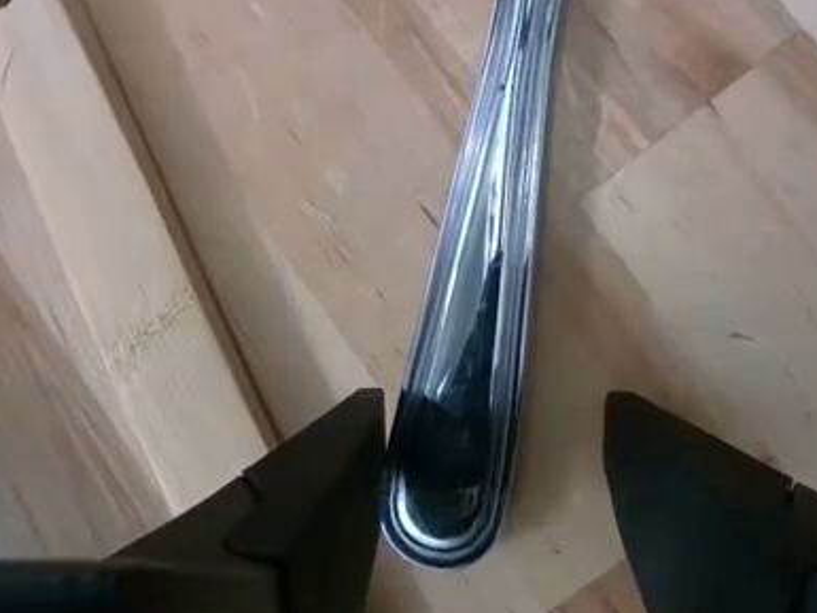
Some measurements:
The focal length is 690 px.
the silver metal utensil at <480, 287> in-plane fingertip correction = 0.005 m to the left and 0.029 m up
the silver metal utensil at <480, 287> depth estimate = 0.086 m
